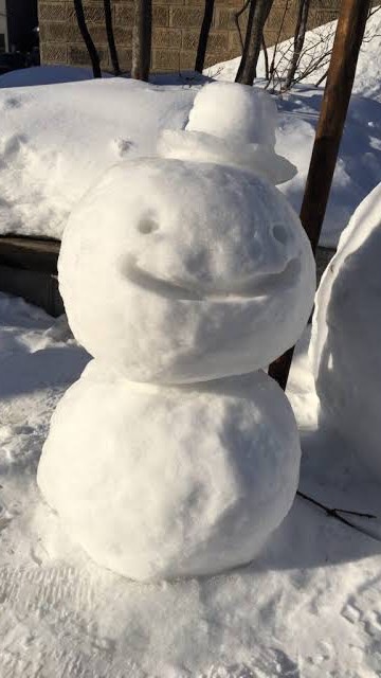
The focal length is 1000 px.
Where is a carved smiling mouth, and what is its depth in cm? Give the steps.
Position in the image: (209, 295)
Edges: (130, 282), (291, 284)
Size in pixels = sqrt((291 - 130)^2 + (284 - 282)^2) = 161 px
Physical size: about 36.6 cm
Distance from the camera = focal length * physical size / size in pixels = 1000 * 36.6 / 161 = 227.3 cm
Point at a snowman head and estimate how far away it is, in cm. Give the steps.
Position in the image: (185, 270)
Edges: (60, 257), (312, 285)
Size in pixels = sqrt((312 - 60)^2 + (285 - 257)^2) = 254 px
Physical size: about 57.7 cm
Distance from the camera = focal length * physical size / size in pixels = 1000 * 57.7 / 254 = 227.2 cm
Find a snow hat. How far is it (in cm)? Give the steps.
Position in the image: (231, 131)
Edges: (164, 130), (295, 167)
Size in pixels = sqrt((295 - 164)^2 + (167 - 130)^2) = 136 px
Physical size: about 33.0 cm
Distance from the camera = focal length * physical size / size in pixels = 1000 * 33.0 / 136 = 242.6 cm
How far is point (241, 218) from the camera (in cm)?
224.4
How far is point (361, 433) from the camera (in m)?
2.95
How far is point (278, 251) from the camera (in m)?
2.27
